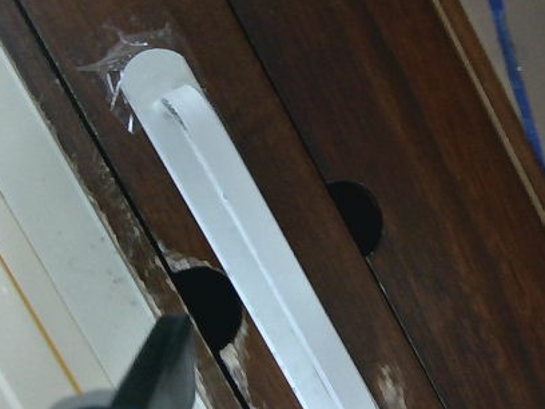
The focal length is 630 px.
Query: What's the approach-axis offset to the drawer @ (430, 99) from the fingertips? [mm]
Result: 165 mm.
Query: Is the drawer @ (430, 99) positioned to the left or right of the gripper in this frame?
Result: Right.
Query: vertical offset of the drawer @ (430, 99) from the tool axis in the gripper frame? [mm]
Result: Up: 37 mm.
